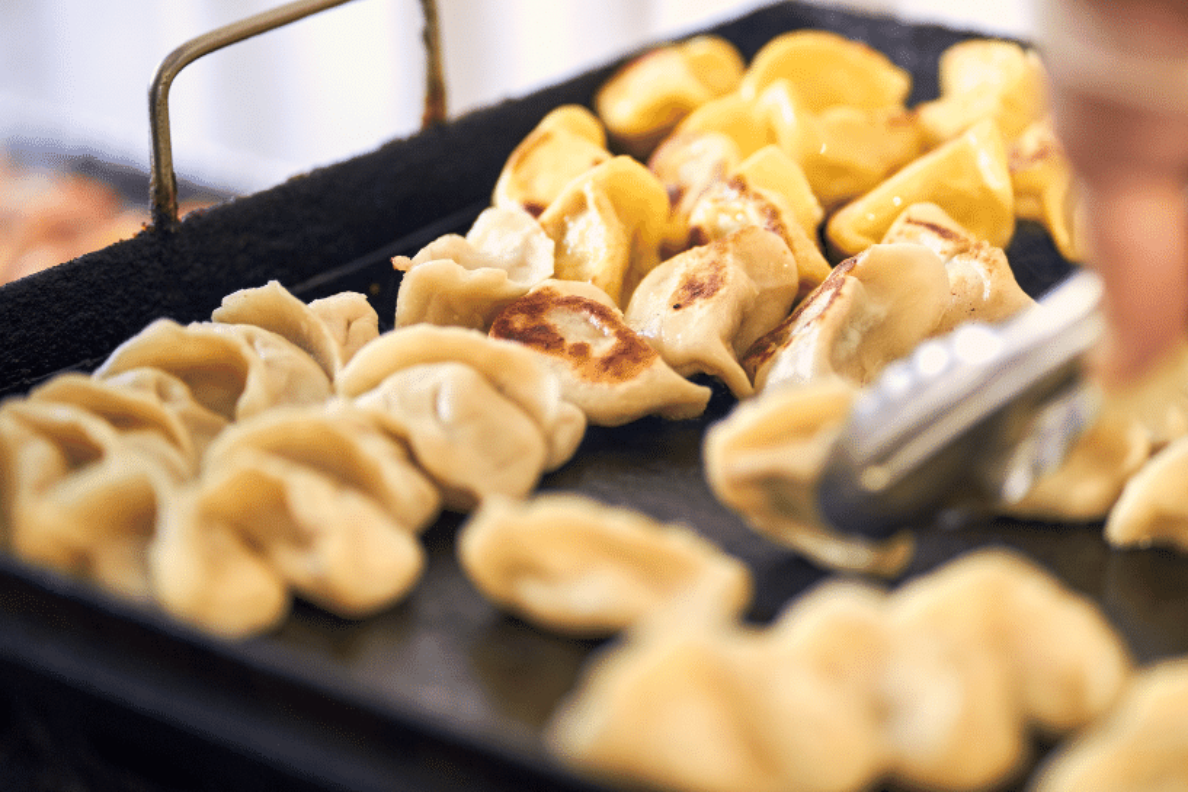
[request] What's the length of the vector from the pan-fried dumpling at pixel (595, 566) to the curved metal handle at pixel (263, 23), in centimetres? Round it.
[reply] 24cm
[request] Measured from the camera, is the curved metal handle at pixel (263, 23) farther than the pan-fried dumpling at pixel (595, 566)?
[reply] Yes
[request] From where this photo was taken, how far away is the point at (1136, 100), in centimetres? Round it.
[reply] 43cm
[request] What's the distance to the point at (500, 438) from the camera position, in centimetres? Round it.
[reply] 58cm
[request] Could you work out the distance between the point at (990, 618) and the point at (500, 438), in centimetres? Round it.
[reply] 16cm
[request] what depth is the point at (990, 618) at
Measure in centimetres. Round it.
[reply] 49cm
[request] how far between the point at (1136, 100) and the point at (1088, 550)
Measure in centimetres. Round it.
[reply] 17cm
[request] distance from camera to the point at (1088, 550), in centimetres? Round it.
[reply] 56cm
